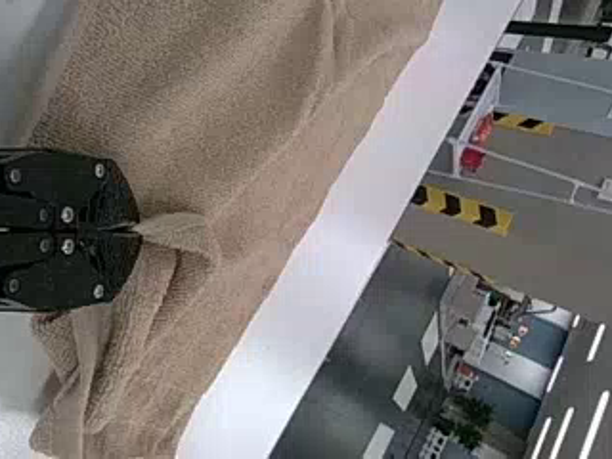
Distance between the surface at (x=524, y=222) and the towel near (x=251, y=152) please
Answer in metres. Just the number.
2.21
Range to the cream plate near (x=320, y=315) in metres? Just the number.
not visible
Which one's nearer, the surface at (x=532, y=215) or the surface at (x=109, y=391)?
surface at (x=109, y=391)
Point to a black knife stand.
not visible
